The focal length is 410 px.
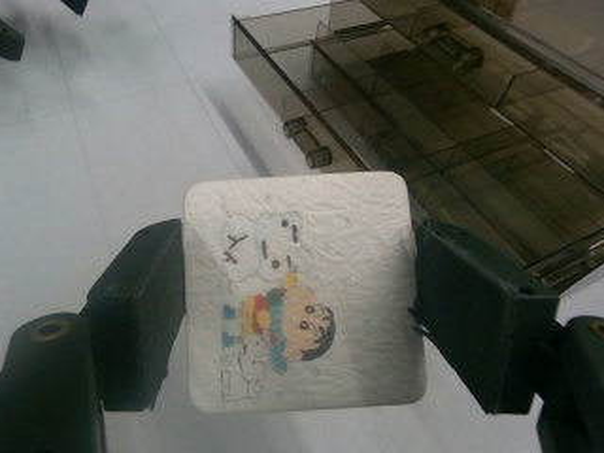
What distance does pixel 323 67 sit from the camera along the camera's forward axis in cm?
30.1

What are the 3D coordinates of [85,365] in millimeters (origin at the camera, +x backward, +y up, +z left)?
(-55, -20, 31)

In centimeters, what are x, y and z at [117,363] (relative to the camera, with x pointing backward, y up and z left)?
(-6.5, -2.3, 3.1)

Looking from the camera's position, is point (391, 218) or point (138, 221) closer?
point (391, 218)

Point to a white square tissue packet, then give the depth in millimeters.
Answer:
(299, 291), 86 millimeters

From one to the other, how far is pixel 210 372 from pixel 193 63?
0.312 metres

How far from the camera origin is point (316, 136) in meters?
0.209

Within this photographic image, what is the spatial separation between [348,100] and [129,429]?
232 mm

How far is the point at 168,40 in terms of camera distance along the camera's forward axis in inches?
13.91

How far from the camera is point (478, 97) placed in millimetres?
212

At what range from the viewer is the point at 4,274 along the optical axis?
8.18 inches

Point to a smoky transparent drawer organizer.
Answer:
(467,104)

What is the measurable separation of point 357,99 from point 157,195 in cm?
14.4

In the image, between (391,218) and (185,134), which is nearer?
(391,218)

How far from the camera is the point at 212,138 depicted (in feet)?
0.928

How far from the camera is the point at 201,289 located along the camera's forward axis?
8.6 centimetres

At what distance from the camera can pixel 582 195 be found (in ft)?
0.605

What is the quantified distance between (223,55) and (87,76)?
11.3 centimetres

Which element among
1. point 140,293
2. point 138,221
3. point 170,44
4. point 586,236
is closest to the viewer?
point 140,293
